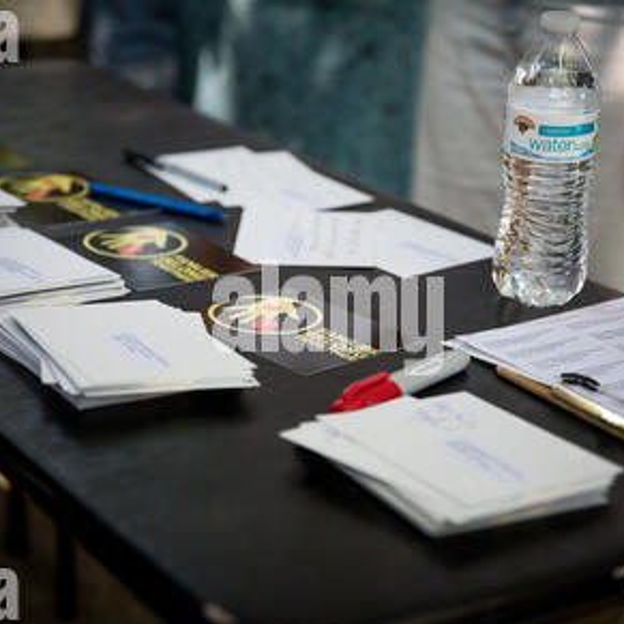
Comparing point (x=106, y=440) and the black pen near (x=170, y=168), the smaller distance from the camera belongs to point (x=106, y=440).
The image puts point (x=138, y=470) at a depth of 90 cm.
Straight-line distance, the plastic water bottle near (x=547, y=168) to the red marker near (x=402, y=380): 33 cm.
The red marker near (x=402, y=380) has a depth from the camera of 100 cm.
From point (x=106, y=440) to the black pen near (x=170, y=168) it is 54 cm.
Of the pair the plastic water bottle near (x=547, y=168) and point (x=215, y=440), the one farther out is the plastic water bottle near (x=547, y=168).
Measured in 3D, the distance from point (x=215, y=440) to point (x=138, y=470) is 6 cm.
